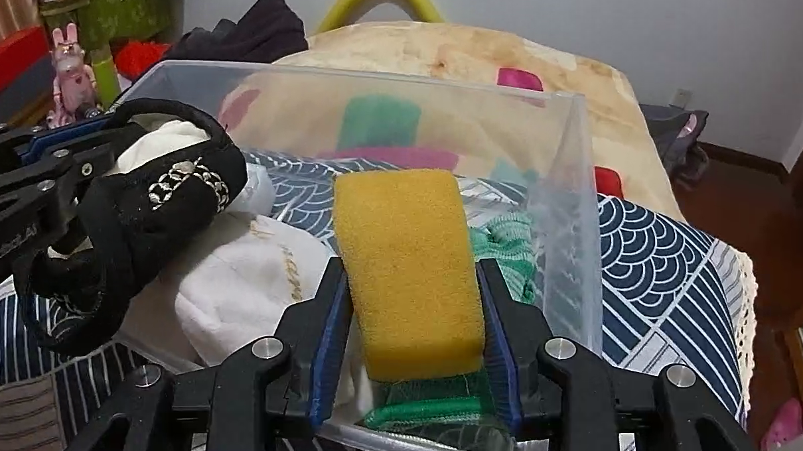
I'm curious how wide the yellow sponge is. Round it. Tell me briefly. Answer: Roughly 3 centimeters.
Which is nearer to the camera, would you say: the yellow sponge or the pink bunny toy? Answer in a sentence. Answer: I'd say the yellow sponge.
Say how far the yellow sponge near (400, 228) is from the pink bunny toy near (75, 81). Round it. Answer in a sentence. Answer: My estimate is 110 centimeters.
